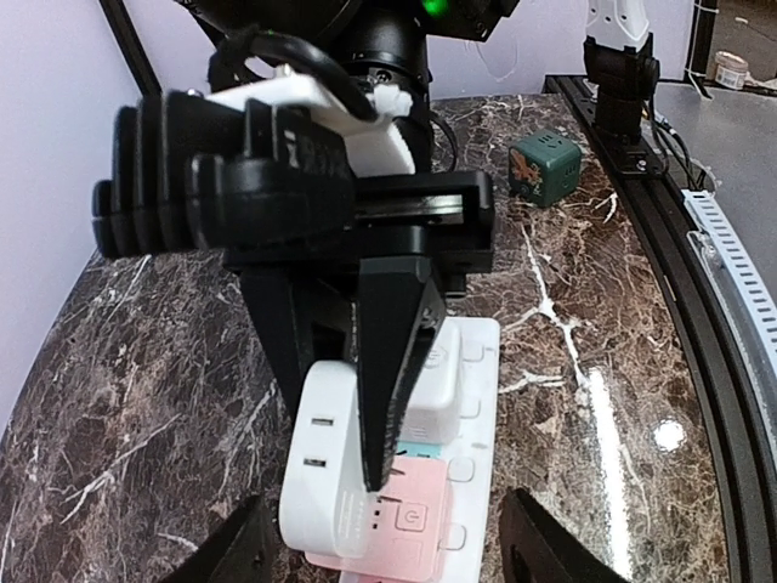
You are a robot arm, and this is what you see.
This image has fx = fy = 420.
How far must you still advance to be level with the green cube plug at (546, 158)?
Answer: approx. 32.4 cm
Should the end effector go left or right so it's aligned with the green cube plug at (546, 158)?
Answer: right
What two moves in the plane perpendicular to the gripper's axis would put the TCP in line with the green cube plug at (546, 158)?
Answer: right: 15.7 cm / up: 5.8 cm
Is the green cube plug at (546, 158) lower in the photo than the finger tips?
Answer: no
